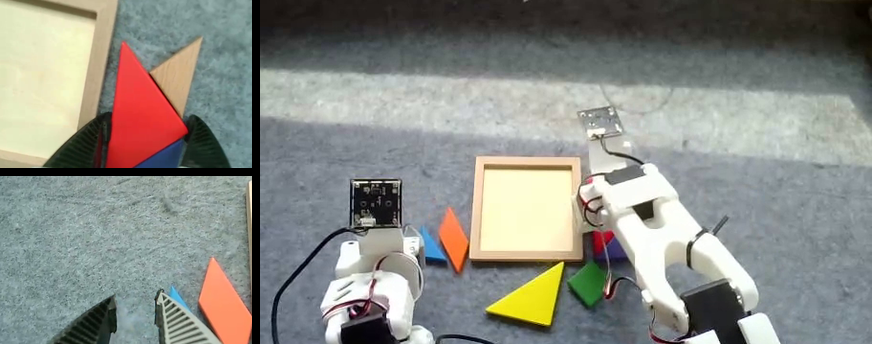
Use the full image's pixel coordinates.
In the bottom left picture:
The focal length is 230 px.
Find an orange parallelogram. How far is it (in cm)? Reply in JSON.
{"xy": [225, 309], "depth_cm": 14.7}
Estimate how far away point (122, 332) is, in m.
0.16
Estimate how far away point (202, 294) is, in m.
0.15
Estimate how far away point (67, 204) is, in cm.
21.0
